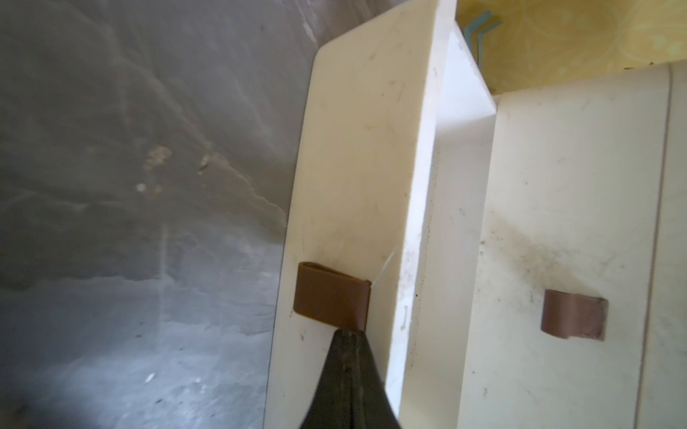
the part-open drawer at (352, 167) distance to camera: 10.6 centimetres
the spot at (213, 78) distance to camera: 10.5 centimetres
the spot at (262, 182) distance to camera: 12.7 centimetres
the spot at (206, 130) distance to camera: 10.5 centimetres
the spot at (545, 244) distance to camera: 14.3 centimetres
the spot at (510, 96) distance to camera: 16.4 centimetres
